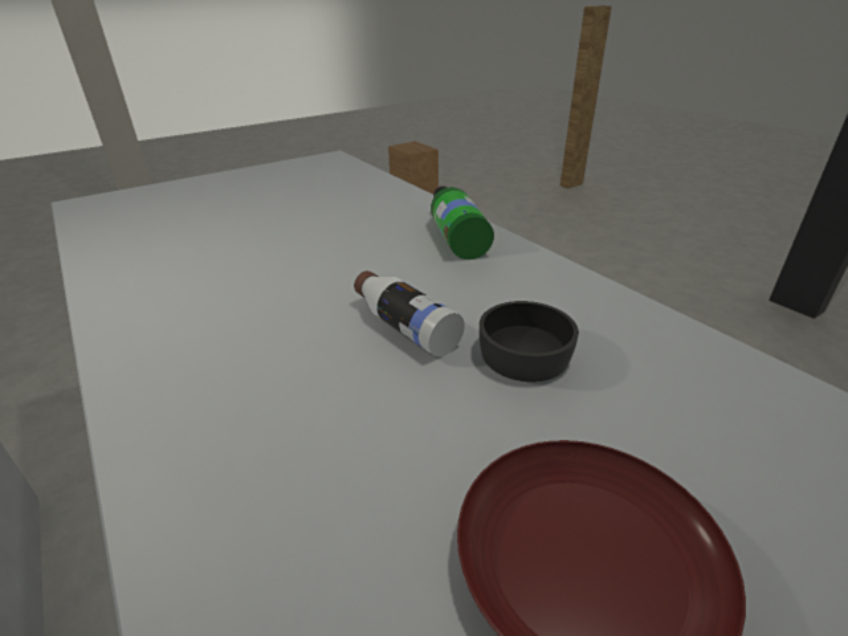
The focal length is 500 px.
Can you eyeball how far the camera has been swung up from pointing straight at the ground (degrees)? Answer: 57
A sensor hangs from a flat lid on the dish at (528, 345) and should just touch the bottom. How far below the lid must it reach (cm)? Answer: 2.7
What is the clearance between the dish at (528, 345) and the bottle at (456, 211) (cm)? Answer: 16.7
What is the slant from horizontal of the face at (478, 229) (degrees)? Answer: 90
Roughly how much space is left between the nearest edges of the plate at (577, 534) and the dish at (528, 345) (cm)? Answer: 8.9
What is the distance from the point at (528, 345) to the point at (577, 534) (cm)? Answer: 20.8
